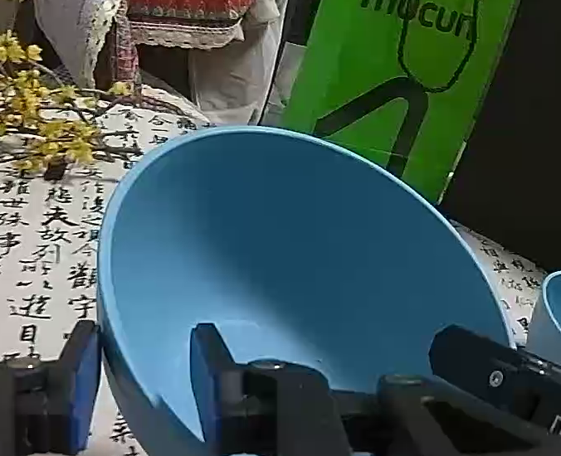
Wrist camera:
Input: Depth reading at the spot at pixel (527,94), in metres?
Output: 0.602m
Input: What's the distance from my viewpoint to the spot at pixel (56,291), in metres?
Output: 0.387m
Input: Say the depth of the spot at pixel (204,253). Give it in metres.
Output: 0.242m
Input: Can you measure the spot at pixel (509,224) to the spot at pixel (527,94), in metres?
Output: 0.142m
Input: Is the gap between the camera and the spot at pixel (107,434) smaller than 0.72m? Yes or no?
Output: Yes
